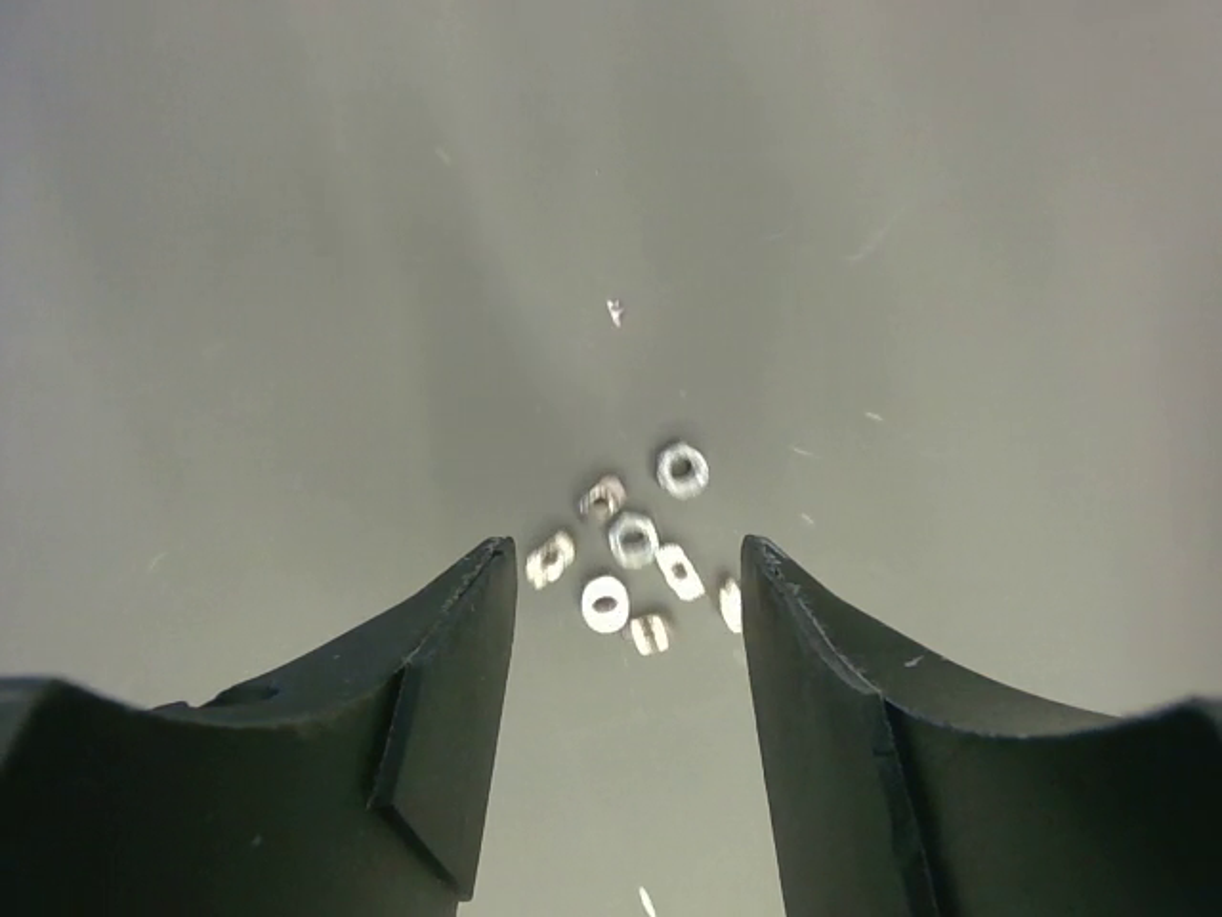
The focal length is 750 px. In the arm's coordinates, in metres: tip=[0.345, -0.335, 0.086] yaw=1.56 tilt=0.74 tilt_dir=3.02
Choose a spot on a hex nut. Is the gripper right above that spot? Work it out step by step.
Hex nut: at (554, 554)
Where the gripper would land: (607, 498)
Error right in the image ≈ -0.015 m
Error up in the image ≈ -0.016 m
Image right, in the arm's axes = (cos(yaw), sin(yaw)) = (cos(1.56), sin(1.56)) = (0.011, 1.000)
Image up, in the arm's axes = (-sin(yaw), cos(yaw)) = (-1.000, 0.011)
Move = error right × image right + error up × image up = -0.015 × (0.011, 1.000) + (-0.016) × (-1.000, 0.011) = (0.016, -0.015) m
Goal = tip + move = (0.345, -0.335) + (0.016, -0.015) = (0.361, -0.350) m
Distance to move = √(0.016² + (-0.015)²) = 0.022 m
Lined up (within 0.02 m)? 0.022 ≥ 0.02, so no
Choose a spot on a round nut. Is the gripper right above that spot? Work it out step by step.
Round nut: at (680, 463)
Where the gripper would land: (607, 498)
Error right in the image ≈ 0.021 m
Error up in the image ≈ 0.010 m
Image right, in the arm's axes = (cos(yaw), sin(yaw)) = (cos(1.56), sin(1.56)) = (0.011, 1.000)
Image up, in the arm's axes = (-sin(yaw), cos(yaw)) = (-1.000, 0.011)
Move = error right × image right + error up × image up = 0.021 × (0.011, 1.000) + 0.010 × (-1.000, 0.011) = (-0.010, 0.021) m
Goal = tip + move = (0.345, -0.335) + (-0.010, 0.021) = (0.335, -0.314) m
Distance to move = √((-0.010)² + 0.021²) = 0.023 m
Lined up (within 0.02 m)? 0.023 ≥ 0.02, so no
